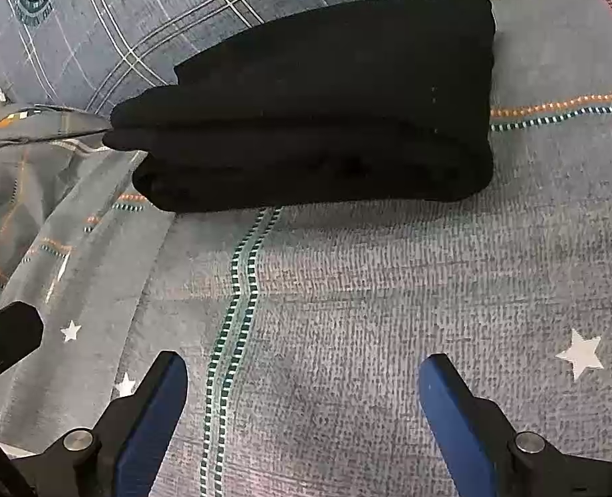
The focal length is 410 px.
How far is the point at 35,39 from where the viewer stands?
1.469 feet

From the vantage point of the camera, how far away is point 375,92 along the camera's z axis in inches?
5.95

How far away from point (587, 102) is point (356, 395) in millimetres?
180

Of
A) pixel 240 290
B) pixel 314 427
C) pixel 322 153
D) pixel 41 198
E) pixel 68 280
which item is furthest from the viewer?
pixel 41 198

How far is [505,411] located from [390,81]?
0.424ft

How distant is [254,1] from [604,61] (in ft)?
1.155

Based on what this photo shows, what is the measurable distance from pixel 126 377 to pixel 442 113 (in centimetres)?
20.6

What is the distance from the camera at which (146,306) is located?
9.00 inches

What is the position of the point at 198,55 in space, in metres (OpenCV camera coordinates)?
(-0.081, -0.146, 0.278)

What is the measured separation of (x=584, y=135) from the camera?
15.5 cm

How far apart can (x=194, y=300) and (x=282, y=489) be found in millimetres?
110

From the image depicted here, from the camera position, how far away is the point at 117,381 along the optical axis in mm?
208

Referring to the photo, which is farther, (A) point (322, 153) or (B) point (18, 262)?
(B) point (18, 262)

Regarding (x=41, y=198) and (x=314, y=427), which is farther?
(x=41, y=198)

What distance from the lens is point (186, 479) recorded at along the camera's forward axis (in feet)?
0.512

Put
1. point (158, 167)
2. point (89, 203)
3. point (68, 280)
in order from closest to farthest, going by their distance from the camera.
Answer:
1. point (158, 167)
2. point (68, 280)
3. point (89, 203)

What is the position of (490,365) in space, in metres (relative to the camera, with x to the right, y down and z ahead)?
(0.063, 0.040, 0.126)

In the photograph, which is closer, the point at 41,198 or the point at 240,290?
the point at 240,290

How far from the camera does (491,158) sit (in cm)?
14.6

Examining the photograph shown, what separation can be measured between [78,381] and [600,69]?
368 millimetres

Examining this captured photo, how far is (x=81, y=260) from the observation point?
0.965 feet

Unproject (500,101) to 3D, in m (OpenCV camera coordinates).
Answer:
(0.104, -0.078, 0.192)

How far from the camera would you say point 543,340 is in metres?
0.122
